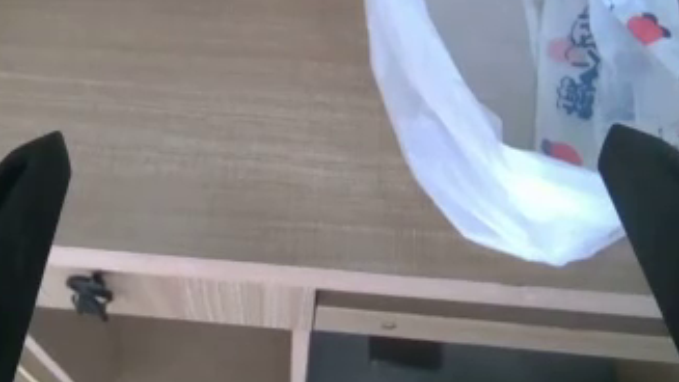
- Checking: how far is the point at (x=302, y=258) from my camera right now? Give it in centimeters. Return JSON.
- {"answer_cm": 39.0}
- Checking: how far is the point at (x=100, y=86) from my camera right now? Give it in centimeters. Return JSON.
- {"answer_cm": 44.8}
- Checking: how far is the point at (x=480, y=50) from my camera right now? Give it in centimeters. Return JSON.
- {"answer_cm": 49.3}
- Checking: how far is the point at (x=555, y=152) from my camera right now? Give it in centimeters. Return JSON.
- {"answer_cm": 44.6}
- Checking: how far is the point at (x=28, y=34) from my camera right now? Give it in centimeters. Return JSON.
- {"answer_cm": 46.7}
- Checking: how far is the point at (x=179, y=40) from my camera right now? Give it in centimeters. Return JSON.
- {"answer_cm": 47.7}
